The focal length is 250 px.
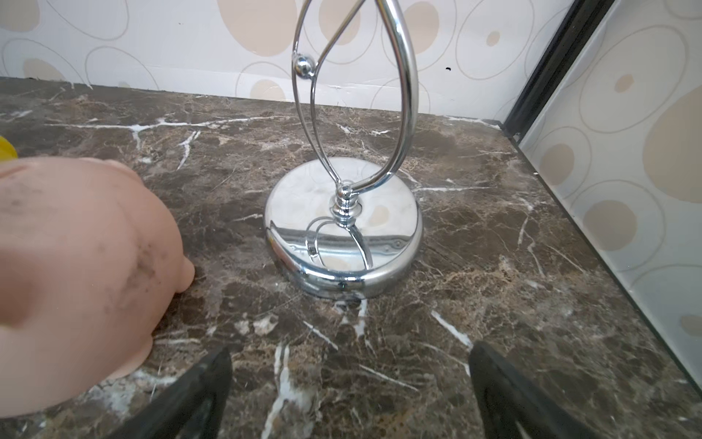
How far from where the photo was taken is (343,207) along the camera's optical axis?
21.2 centimetres

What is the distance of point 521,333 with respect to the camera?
0.187m

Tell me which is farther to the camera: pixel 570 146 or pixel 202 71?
pixel 202 71

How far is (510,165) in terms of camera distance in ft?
1.078

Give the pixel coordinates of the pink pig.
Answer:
[75, 266]

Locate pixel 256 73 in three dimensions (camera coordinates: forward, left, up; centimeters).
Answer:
(38.9, 14.7, 21.4)

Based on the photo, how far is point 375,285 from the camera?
0.187 metres

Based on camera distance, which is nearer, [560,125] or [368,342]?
[368,342]

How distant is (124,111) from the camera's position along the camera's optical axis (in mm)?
318

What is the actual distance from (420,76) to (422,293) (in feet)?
1.111

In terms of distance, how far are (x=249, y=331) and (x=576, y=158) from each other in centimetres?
44.0

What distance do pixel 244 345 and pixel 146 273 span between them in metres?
0.074

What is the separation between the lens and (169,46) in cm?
36.2

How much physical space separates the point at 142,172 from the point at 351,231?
0.228 meters

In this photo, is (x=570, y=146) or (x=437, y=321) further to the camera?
(x=570, y=146)

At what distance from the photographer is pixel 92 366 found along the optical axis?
0.344 ft

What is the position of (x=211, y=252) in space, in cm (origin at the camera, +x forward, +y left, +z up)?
(20.4, 11.4, -2.6)

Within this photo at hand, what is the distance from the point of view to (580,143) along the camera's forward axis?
1.085 ft
